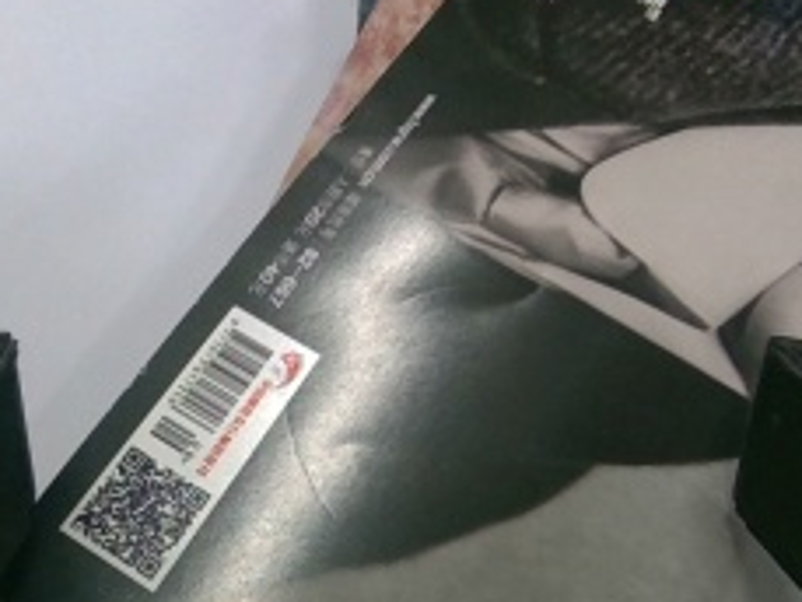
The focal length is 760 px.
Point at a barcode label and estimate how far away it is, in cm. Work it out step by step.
Location: (197, 432)
Edge pixels: (150, 414), (236, 475)
Size in the image = √((236 − 150)² + (475 − 414)²) = 105 px
Actual size ≈ 1.4 cm
Distance from the camera = focal length × actual size / size in the image = 760 × 1.4 / 105 = 10.1 cm
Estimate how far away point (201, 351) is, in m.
0.102
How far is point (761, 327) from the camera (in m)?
0.118
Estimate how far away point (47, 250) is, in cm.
15.2
